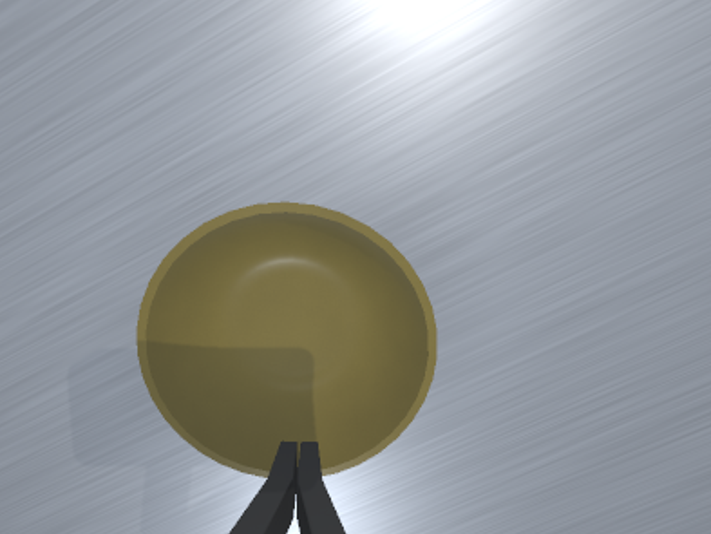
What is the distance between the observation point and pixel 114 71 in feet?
0.507

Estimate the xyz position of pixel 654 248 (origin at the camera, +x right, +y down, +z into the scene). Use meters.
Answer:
(0.111, -0.006, 0.180)

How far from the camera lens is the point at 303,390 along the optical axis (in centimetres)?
18.0

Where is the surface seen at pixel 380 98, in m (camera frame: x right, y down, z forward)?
(0.008, -0.056, 0.162)

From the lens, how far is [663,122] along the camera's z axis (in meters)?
0.169

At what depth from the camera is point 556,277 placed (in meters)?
0.180

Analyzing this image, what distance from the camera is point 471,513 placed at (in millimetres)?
203

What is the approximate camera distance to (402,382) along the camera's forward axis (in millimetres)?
165

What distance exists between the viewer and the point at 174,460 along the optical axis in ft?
0.618

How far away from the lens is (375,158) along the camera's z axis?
0.545 ft

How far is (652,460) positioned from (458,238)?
135 mm

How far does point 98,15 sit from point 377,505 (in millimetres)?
214
